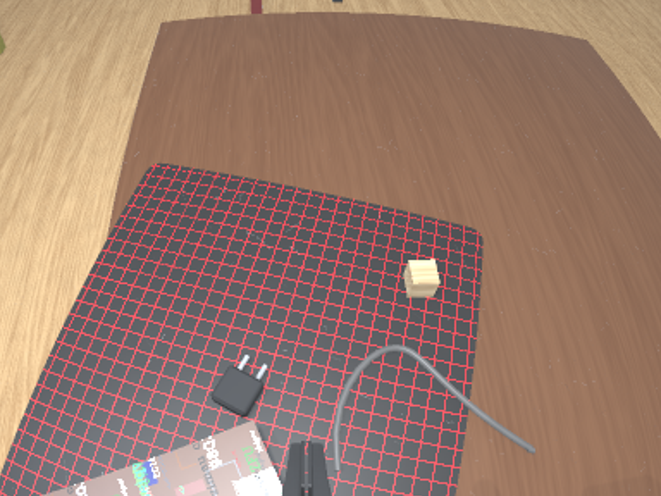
- What depth would a depth sensor at the camera report for the plug near (238, 390)?
(1) 395 millimeters
(2) 248 millimeters
- (1) 395 millimeters
- Which of point (479, 167) or the block near (420, 278) is the shorter distance from the camera?
(1) point (479, 167)
(2) the block near (420, 278)
- (2) the block near (420, 278)
- the depth at point (395, 181)?
(1) 284 millimeters
(2) 142 millimeters
(3) 71 millimeters
(4) 568 millimeters
- (4) 568 millimeters
